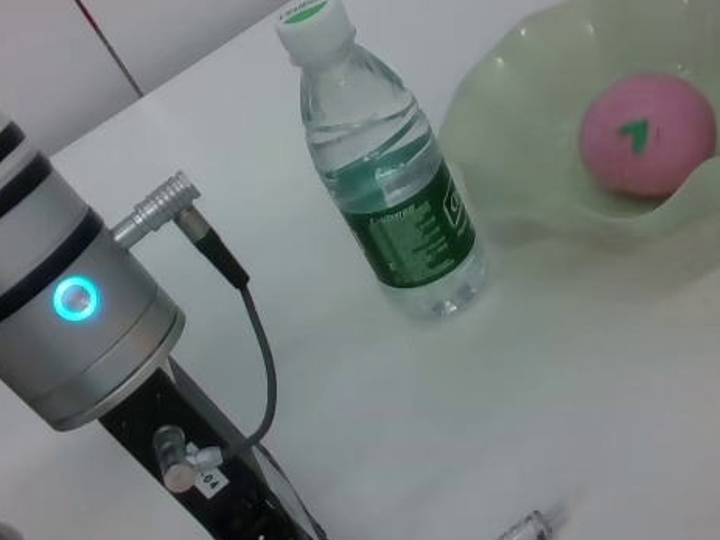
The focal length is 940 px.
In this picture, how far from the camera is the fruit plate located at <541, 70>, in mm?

572 millimetres

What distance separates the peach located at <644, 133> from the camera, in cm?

47.1 centimetres

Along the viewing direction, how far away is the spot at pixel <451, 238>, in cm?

47.6 centimetres

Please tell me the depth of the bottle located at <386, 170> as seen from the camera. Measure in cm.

44.7 centimetres

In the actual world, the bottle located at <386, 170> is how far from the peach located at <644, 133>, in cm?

13.3 centimetres

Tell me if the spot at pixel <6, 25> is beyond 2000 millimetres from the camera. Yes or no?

no

